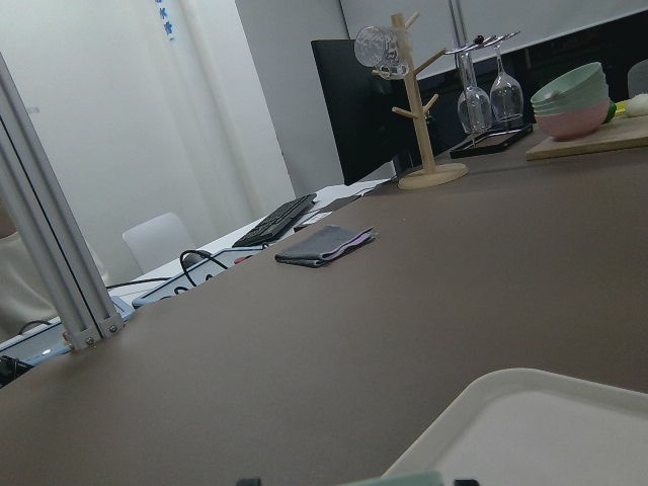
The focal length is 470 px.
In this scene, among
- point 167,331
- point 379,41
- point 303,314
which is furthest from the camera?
point 379,41

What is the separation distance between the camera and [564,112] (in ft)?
2.857

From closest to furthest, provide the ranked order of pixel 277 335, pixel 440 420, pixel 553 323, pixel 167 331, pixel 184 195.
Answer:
pixel 440 420 → pixel 553 323 → pixel 277 335 → pixel 167 331 → pixel 184 195

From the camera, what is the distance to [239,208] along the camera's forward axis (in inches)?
111.09

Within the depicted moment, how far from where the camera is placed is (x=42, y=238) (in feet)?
1.918

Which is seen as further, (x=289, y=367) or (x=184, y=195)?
(x=184, y=195)

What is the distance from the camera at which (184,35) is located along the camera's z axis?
2557 mm

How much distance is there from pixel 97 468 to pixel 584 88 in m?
0.926

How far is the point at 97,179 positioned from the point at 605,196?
2.407m

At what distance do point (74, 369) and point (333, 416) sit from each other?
0.385 meters

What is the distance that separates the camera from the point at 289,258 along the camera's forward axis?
0.733 meters

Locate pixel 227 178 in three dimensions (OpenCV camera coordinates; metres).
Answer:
(-0.574, -0.397, 2.783)

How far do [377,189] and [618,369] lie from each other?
80.4 cm

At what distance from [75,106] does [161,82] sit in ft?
1.643

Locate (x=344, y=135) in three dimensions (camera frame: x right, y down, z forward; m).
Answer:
(0.045, -0.247, 1.052)

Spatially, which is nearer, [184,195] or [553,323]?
[553,323]

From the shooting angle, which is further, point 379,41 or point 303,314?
point 379,41

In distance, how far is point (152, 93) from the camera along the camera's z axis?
2.624m

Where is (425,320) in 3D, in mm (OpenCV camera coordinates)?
(94, 69, 436)

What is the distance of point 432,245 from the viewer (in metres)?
0.622

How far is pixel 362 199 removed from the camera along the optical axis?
1012 millimetres

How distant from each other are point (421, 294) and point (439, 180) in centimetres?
50.9

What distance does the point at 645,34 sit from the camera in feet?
6.458
